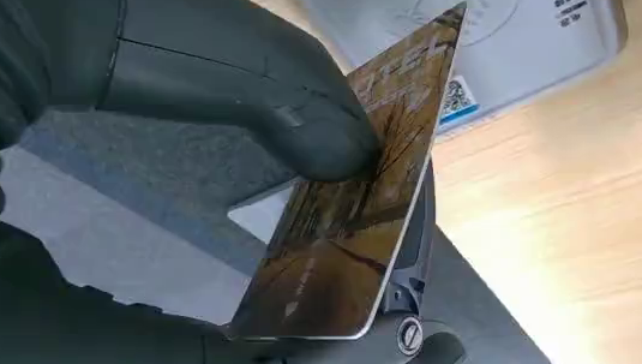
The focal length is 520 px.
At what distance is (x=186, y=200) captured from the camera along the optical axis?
158.1 centimetres

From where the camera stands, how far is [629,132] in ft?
0.81

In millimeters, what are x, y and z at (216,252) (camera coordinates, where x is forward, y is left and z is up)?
(1822, 360, -248)

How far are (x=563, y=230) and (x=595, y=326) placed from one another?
0.535 ft

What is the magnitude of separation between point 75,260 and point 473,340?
1.76 m

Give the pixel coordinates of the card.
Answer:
[352, 221]

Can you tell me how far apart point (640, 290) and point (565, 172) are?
0.17 m

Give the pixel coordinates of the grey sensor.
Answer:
(473, 4)

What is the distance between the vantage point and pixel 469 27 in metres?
0.17

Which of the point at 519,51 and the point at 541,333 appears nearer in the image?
the point at 519,51

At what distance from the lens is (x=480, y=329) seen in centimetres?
231.6

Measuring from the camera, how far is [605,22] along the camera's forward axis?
169 mm

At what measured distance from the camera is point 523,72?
0.604ft

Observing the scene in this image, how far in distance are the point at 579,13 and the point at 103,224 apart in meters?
1.70

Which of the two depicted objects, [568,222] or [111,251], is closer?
[568,222]

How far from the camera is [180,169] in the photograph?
1.47m

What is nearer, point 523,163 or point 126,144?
point 523,163

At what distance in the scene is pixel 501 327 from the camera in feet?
7.55

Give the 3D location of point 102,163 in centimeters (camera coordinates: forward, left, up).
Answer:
(144.6, 58.5, 4.6)
